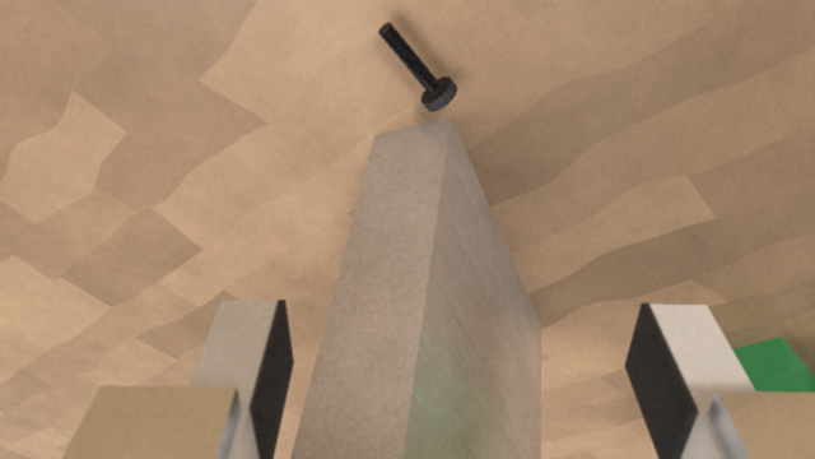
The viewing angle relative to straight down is 49°.
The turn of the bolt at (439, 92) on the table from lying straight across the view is 52°.
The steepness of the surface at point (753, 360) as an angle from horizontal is 90°.
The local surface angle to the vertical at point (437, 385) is 0°.
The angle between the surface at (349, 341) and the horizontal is 90°.
